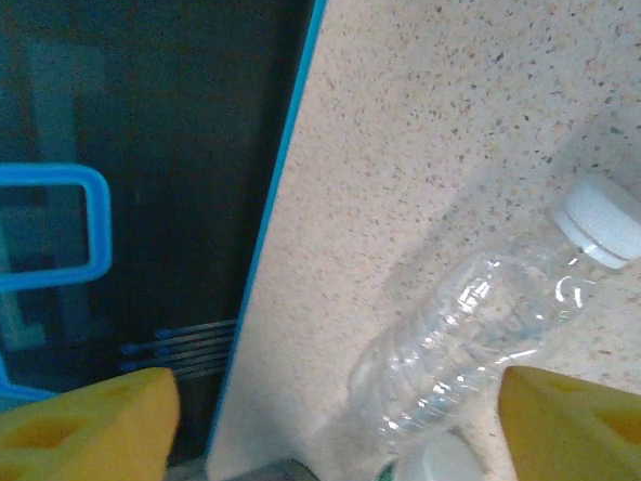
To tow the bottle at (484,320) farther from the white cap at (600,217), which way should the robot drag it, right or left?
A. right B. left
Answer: B.
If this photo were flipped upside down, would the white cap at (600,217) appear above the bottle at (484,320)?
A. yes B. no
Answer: B.
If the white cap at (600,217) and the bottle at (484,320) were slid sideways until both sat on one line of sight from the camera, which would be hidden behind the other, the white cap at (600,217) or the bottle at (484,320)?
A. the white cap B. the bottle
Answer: B.
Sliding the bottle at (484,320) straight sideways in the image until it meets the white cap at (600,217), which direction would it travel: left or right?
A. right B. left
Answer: A.
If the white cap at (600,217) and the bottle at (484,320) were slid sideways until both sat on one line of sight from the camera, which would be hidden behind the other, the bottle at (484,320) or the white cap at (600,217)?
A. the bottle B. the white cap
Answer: A.
